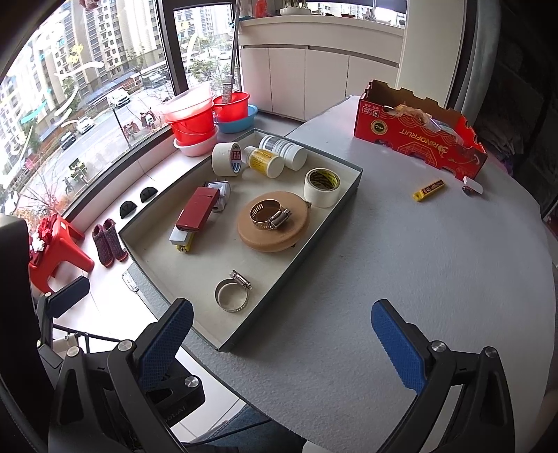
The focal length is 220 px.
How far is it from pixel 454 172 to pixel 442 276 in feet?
0.876

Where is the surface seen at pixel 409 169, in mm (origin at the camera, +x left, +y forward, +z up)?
(-241, 340, 130)

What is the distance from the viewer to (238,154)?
0.298 m

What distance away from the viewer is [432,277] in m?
0.222

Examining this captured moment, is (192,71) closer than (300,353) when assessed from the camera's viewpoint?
No

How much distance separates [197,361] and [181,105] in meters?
1.268

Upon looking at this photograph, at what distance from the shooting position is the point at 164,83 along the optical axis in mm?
1039

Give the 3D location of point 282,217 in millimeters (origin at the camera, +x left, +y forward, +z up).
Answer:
(-1, 223, 22)

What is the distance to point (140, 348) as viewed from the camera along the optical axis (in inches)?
2.48

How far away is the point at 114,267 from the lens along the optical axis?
0.834 meters

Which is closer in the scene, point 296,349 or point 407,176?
point 296,349

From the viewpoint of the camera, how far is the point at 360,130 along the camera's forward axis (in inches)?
14.88

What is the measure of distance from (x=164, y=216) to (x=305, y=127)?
13.18 inches

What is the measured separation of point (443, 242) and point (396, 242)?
8.8 cm

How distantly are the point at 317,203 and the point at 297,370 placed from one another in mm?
199

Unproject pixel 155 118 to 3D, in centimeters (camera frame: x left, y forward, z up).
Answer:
(90.1, 116.3, 85.8)

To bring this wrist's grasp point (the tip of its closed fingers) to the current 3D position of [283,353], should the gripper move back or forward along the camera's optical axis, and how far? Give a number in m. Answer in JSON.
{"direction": "forward", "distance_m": 0.058}

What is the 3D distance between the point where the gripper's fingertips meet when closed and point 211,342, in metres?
0.087

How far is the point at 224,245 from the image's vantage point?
0.250 metres

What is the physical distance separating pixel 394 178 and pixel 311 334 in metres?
0.289

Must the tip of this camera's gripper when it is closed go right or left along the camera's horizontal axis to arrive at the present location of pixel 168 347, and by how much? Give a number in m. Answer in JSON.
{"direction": "left", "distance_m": 0.053}

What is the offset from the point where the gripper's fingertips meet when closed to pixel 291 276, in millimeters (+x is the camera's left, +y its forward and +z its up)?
(-10, 103, -5)

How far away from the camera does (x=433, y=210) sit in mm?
283

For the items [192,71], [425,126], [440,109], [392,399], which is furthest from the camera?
[192,71]

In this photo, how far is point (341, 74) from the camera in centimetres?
94.1

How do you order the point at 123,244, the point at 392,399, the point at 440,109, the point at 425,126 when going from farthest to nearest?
the point at 440,109
the point at 425,126
the point at 123,244
the point at 392,399

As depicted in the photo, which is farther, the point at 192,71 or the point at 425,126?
the point at 192,71
